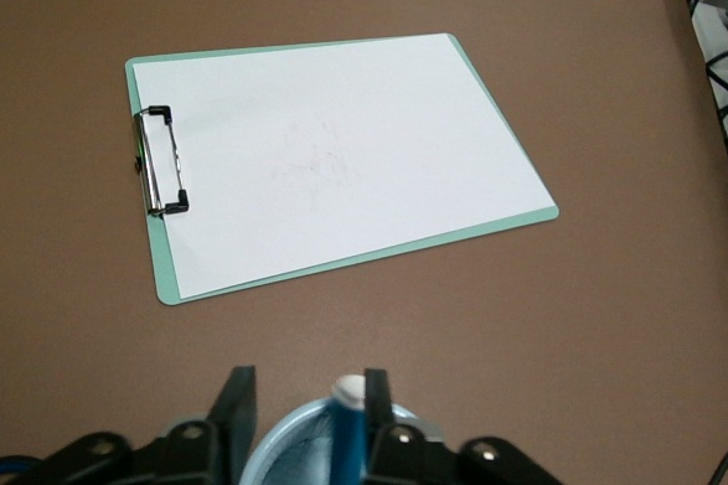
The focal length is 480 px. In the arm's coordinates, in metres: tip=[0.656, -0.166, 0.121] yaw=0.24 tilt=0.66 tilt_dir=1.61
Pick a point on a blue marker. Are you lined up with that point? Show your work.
Blue marker: at (350, 444)
Spot straight below the gripper: (305, 410)
Gap right in the picture ~ 0.017 m
Gap up in the picture ~ -0.012 m
Picture right, in the arm's axes = (cos(yaw), sin(yaw)) = (cos(0.24), sin(0.24)) = (0.971, 0.238)
Picture up, in the arm's axes = (-sin(yaw), cos(yaw)) = (-0.238, 0.971)
Move = gap right * picture right + gap up * picture up = 0.017 * (0.971, 0.238) + (-0.012) * (-0.238, 0.971) = (0.019, -0.008) m
Target = tip + move = (0.656, -0.166) + (0.019, -0.008) = (0.675, -0.174) m
Distance to move = sqrt(0.019**2 + (-0.008)**2) = 0.021 m
Lined up (within 0.02 m)? 0.021 >= 0.02, so no
